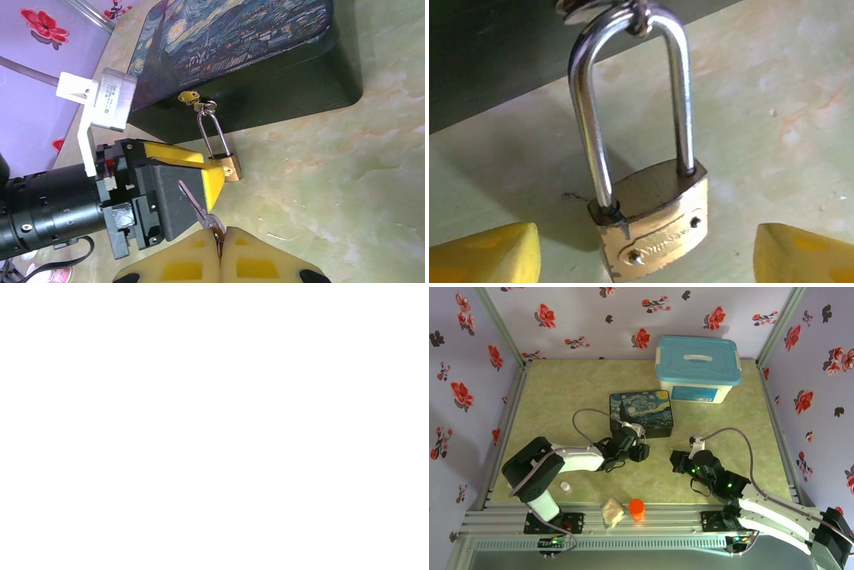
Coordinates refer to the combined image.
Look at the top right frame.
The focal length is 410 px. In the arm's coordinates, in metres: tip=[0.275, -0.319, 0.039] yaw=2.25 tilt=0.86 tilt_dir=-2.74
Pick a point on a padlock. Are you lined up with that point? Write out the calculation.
Padlock: at (649, 220)
Where the gripper would land if it went straight down: (646, 218)
Error right in the picture ≈ 0.000 m
Error up in the picture ≈ 0.000 m
Picture right, in the arm's axes = (cos(yaw), sin(yaw)) = (cos(2.25), sin(2.25)) = (-0.628, 0.778)
Picture up, in the arm's axes = (-sin(yaw), cos(yaw)) = (-0.778, -0.628)
Move = error right × picture right + error up × picture up = 0.000 × (-0.628, 0.778) + 0.000 × (-0.778, -0.628) = (0.000, 0.000) m
Goal = tip + move = (0.275, -0.319) + (0.000, 0.000) = (0.275, -0.319) m
Distance to move = √(0.000² + 0.000²) = 0.000 m
Lined up (within 0.02 m)? 0.000 < 0.02, so yes
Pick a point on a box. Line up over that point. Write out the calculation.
Box: at (432, 50)
Where the gripper would land if it went straight down: (646, 218)
Error right in the picture ≈ -0.044 m
Error up in the picture ≈ 0.024 m
Picture right, in the arm's axes = (cos(yaw), sin(yaw)) = (cos(2.25), sin(2.25)) = (-0.628, 0.778)
Picture up, in the arm's axes = (-sin(yaw), cos(yaw)) = (-0.778, -0.628)
Move = error right × picture right + error up × picture up = -0.044 × (-0.628, 0.778) + 0.024 × (-0.778, -0.628) = (0.009, -0.049) m
Goal = tip + move = (0.275, -0.319) + (0.009, -0.049) = (0.284, -0.368) m
Distance to move = √(0.009² + (-0.049)²) = 0.050 m
Lined up already (within 0.02 m)? 0.050 ≥ 0.02, so no
